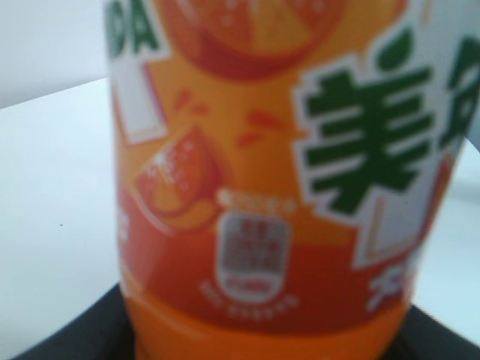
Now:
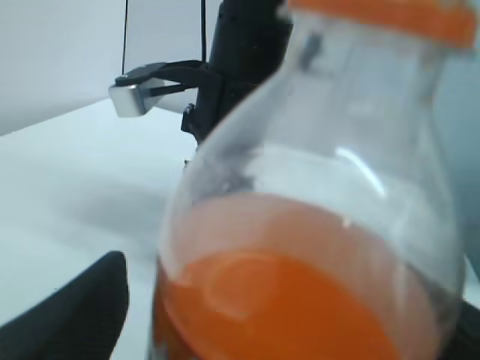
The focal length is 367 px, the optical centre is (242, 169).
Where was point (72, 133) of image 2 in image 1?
[68, 103]
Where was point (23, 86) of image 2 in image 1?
[14, 63]
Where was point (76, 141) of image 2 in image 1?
[73, 110]
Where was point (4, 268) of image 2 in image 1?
[0, 223]
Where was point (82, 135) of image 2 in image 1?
[79, 105]
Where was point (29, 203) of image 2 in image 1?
[25, 164]
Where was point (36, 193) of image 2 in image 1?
[32, 156]
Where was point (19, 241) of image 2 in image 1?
[16, 198]
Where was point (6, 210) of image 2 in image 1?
[0, 171]
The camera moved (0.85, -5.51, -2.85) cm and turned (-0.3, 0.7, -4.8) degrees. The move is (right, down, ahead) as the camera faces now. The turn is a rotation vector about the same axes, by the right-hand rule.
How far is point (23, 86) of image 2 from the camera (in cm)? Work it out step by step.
In image 1: (14, 63)
Lens distortion: small
With the camera's turn undone = (14, 63) rotated by (0.3, -0.7, 4.8) degrees = (17, 41)
Parallax in y = 41 - 86 = -45 px
Pixels from centre = 41 - 169 = -128 px
Depth = (focal length × move down - pixels from centre × move ahead) / parallax = (367 × (-5.51) - (-128) × (-2.85)) / (-45) = (-2022.17 - 364.8) / (-45) = -2386.97 / (-45) = 53.0 cm
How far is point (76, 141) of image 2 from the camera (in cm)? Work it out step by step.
In image 1: (73, 110)
Lens distortion: small
With the camera's turn undone = (73, 110) rotated by (0.3, -0.7, 4.8) degrees = (73, 93)
Parallax in y = 93 - 141 = -48 px
Pixels from centre = 93 - 169 = -76 px
Depth = (focal length × move down - pixels from centre × move ahead) / parallax = (367 × (-5.51) - (-76) × (-2.85)) / (-48) = (-2022.17 - 216.6) / (-48) = -2238.77 / (-48) = 46.6 cm
